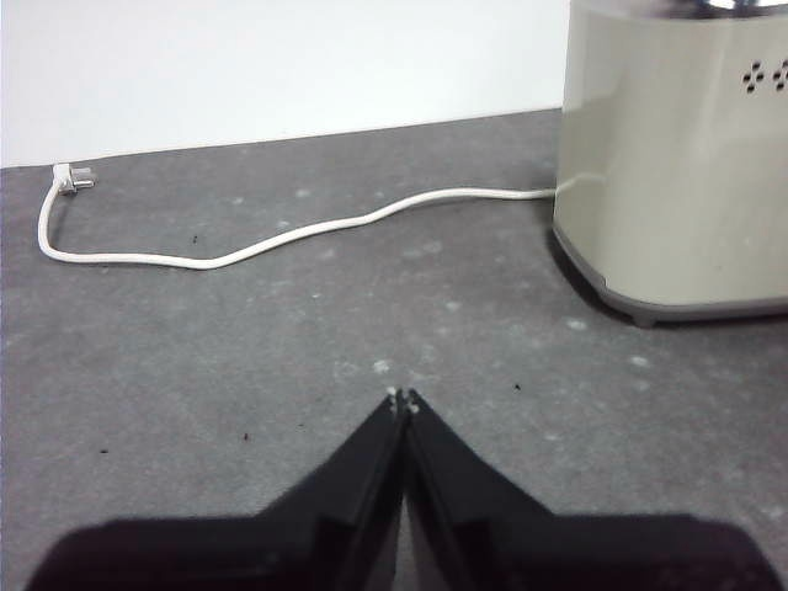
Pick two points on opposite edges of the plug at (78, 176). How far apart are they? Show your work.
True size: about 4.0 cm
Edges: (56, 179), (95, 175)
Apparent size = sqrt((95 - 56)^2 + (179 - 175)^2) = 39 px
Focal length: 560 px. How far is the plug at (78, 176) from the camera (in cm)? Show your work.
Depth = focal length * true size / apparent size = 560 * 4.0 / 39 = 57.4 cm
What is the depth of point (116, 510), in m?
0.256
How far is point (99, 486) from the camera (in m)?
0.268
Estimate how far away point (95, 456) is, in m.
0.284
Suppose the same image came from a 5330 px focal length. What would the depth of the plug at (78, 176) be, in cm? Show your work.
Depth = focal length * true size / apparent size = 5330 * 4.0 / 39 = 546.7 cm
